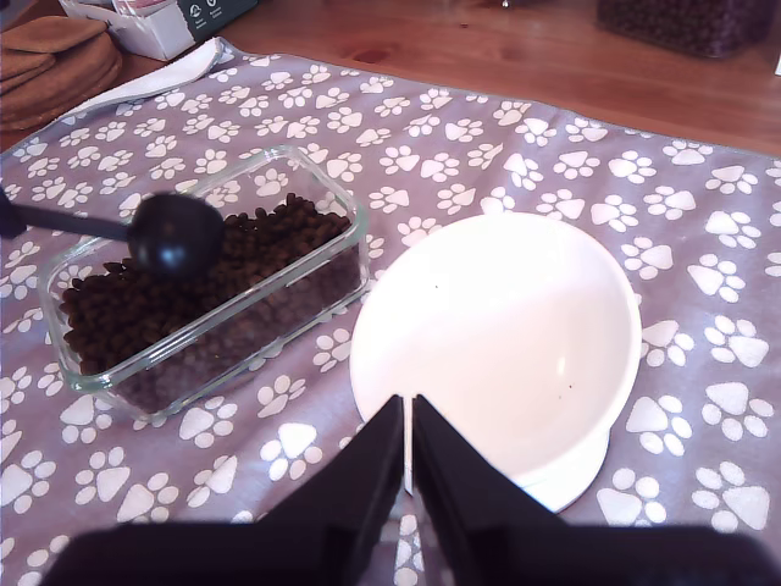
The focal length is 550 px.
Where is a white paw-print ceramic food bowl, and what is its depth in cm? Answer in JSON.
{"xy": [500, 331], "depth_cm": 27.7}
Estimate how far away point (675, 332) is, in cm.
31.0
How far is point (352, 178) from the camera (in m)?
0.450
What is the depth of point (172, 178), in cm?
49.1
